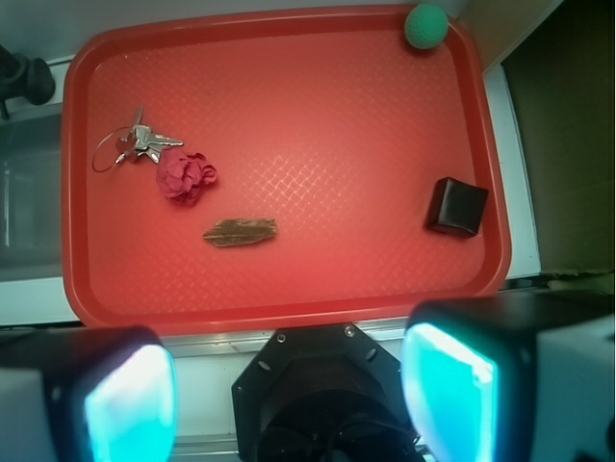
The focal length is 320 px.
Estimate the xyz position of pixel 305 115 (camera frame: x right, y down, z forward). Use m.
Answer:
(0.012, -0.115, 0.302)

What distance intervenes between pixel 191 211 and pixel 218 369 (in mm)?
145

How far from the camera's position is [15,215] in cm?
29.8

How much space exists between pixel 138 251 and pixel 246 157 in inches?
5.26

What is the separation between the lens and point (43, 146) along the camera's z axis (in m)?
0.304

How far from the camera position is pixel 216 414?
27.8 cm

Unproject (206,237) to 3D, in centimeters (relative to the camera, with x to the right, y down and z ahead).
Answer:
(-7.8, 0.1, 28.7)

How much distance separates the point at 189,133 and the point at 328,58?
155mm

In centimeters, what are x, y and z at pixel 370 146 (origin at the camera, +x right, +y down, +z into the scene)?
(7.4, -8.4, 30.0)

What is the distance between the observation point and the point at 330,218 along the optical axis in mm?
293

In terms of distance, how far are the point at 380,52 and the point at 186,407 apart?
385mm

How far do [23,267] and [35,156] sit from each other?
112 mm

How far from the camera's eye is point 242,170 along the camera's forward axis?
11.68 inches

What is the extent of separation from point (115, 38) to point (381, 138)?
0.278 meters

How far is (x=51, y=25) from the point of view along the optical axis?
27.7 centimetres

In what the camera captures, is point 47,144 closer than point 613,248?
No

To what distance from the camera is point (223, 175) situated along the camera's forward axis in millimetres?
296

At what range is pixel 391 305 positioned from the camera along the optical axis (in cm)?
27.6

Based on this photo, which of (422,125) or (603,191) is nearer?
(603,191)

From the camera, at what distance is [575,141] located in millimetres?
241
